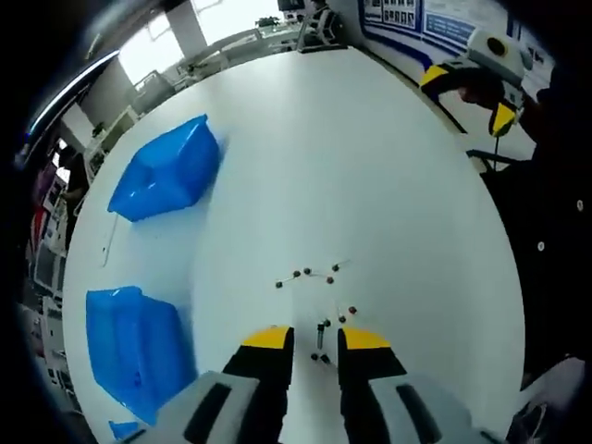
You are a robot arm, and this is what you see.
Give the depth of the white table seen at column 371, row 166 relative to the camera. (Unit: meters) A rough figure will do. 0.18 m
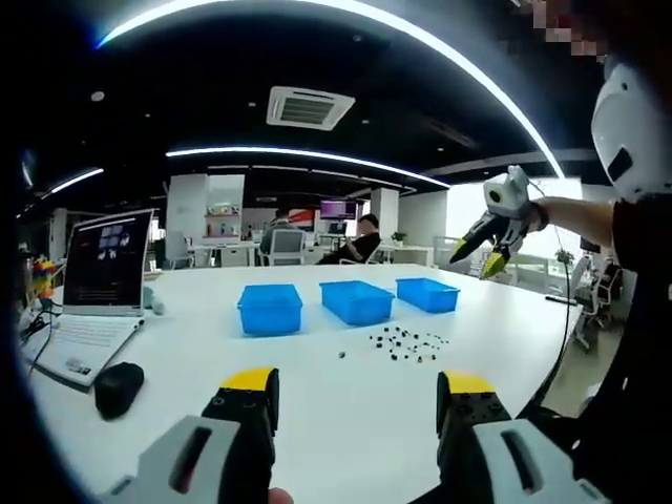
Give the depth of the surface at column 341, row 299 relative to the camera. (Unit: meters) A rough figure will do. 0.46 m
